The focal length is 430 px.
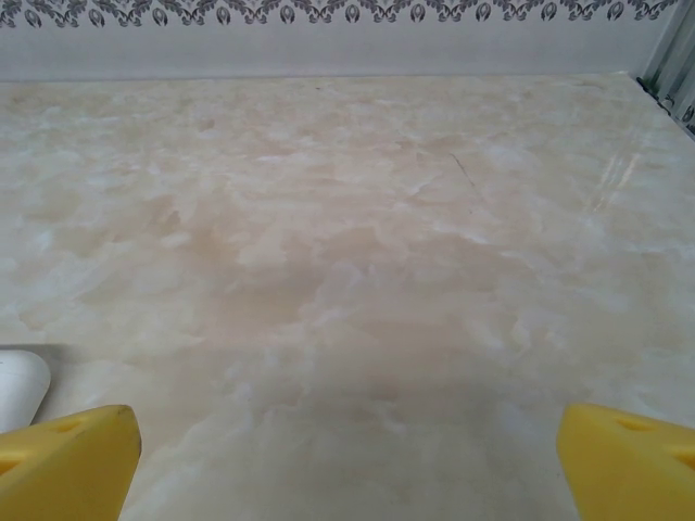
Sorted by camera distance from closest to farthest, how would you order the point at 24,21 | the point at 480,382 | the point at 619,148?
the point at 480,382, the point at 619,148, the point at 24,21

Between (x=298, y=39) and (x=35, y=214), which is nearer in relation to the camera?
(x=35, y=214)

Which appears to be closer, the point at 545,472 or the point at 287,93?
the point at 545,472

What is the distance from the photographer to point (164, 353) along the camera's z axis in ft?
0.654

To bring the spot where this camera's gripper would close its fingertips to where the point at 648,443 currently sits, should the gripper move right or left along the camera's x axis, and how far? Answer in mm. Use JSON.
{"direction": "right", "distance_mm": 50}

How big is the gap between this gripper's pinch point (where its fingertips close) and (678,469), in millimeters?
58

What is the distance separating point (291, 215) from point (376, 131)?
112mm

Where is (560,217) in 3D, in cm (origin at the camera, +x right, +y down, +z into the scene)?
(13.0, -2.9, 25.9)

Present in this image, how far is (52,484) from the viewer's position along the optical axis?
69 millimetres

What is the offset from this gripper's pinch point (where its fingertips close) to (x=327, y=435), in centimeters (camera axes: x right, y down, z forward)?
(-0.9, 3.4, 7.9)

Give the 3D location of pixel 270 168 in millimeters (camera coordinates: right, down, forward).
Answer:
(-53, -67, 297)

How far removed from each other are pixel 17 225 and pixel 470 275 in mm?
274

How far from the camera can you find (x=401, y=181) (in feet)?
0.934

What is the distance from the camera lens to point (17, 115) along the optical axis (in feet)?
1.164

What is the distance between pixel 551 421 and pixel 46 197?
322 mm

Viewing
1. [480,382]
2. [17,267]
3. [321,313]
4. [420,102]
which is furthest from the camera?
[420,102]

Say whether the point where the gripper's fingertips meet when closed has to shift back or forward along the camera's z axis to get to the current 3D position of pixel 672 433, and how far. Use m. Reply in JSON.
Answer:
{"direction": "back", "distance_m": 0.018}

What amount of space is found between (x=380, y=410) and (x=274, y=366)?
52 millimetres

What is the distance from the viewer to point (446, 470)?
163 mm

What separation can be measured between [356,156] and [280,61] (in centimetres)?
18.4

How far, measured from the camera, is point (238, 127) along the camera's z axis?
336 millimetres

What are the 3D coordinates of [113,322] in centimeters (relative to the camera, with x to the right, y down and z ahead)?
(-11.7, 2.9, 21.1)

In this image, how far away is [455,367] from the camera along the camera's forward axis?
192 millimetres

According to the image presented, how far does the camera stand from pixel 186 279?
0.230 meters

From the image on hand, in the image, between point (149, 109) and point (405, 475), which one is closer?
point (405, 475)

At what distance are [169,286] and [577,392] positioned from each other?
20.4cm

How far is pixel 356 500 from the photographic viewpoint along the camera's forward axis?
6.14 inches
